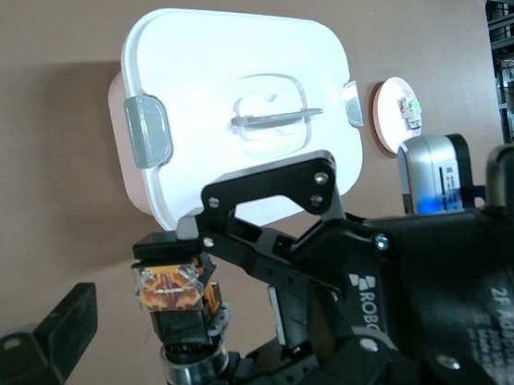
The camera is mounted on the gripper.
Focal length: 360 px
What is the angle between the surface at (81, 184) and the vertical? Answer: 90 deg.
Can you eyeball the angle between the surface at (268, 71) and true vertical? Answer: 86 deg.
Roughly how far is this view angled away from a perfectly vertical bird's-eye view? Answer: 40 deg.
